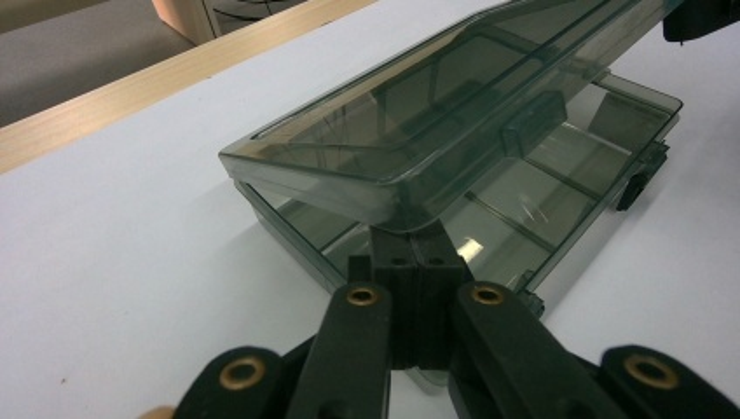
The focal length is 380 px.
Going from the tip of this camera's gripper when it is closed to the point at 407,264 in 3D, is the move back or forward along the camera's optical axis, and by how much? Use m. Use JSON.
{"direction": "back", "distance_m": 0.035}

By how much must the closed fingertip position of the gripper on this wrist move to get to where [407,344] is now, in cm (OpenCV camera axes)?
(-0.1, 2.2, -3.2)

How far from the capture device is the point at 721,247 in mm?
191

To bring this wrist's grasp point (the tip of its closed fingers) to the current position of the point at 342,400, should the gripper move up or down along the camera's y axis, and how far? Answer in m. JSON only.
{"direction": "down", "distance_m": 0.017}

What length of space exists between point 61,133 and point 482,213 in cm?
32.7

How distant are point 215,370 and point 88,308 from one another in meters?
0.172

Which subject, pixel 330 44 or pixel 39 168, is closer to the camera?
pixel 39 168

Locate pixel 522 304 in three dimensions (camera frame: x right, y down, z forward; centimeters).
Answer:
(2.8, 1.7, 6.8)

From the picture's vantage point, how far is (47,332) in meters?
0.176

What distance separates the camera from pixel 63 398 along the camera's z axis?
6.20 inches

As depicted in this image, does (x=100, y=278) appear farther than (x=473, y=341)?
Yes

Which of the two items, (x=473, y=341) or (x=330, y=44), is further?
(x=330, y=44)

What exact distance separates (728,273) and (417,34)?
276 mm

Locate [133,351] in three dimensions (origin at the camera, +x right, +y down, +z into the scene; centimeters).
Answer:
(-10.6, 6.4, 16.9)

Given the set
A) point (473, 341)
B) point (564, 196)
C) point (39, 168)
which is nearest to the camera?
point (473, 341)

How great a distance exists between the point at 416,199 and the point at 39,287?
212mm

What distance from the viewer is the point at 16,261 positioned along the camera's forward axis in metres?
0.202

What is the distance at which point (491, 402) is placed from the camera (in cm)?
6.3

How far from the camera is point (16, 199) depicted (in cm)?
22.9

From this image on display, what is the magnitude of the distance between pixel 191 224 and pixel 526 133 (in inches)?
7.29

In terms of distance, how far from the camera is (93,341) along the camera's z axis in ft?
0.566

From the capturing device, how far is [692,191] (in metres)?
0.215

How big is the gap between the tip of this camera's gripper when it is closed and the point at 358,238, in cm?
8.8

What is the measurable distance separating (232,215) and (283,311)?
0.069 metres

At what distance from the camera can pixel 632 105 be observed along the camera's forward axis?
0.211 meters

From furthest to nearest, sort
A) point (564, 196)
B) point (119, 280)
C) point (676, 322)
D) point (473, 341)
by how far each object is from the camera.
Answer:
point (564, 196) > point (119, 280) > point (676, 322) > point (473, 341)

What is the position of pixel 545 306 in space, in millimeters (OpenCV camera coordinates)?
(82, 45, 175)
